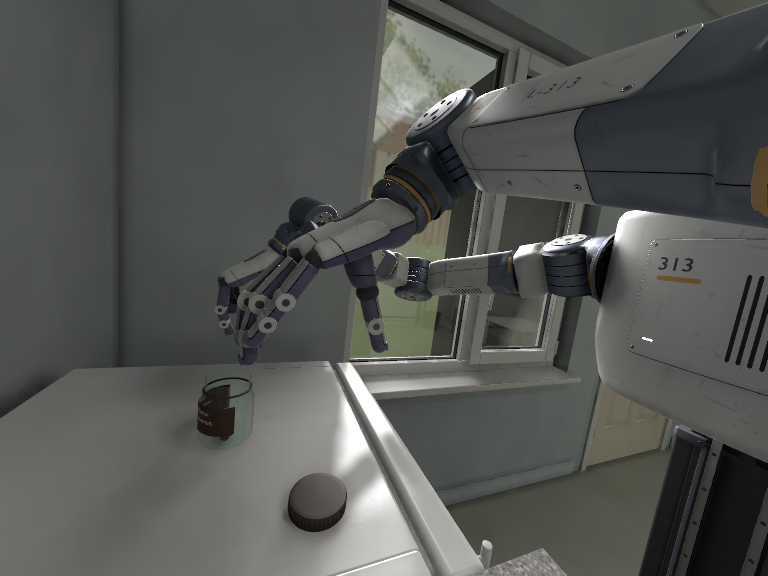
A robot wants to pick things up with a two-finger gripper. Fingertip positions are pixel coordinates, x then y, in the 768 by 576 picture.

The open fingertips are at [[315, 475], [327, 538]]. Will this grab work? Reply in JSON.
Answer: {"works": true}

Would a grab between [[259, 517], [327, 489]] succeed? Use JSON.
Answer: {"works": false, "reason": "finger_hits_object"}

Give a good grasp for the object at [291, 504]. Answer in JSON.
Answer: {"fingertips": [[279, 503], [354, 502]]}

